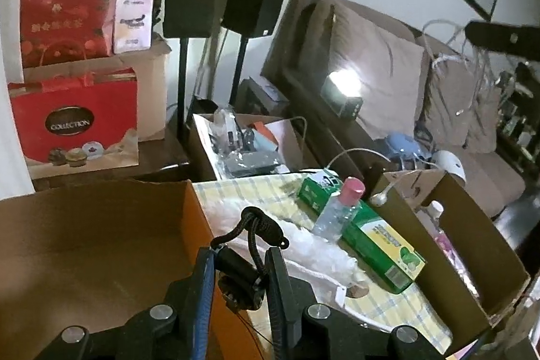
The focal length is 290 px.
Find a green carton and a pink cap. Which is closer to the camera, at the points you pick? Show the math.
Green carton: at (367, 234), depth ~ 38.7 cm
Pink cap: at (352, 191), depth ~ 33.0 cm
Compare the depths: 33.0 < 38.7
Closer: pink cap
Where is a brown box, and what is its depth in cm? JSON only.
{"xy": [32, 266], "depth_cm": 29.0}
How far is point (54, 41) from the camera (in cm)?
49.1
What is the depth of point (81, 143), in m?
0.610
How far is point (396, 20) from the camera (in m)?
1.068
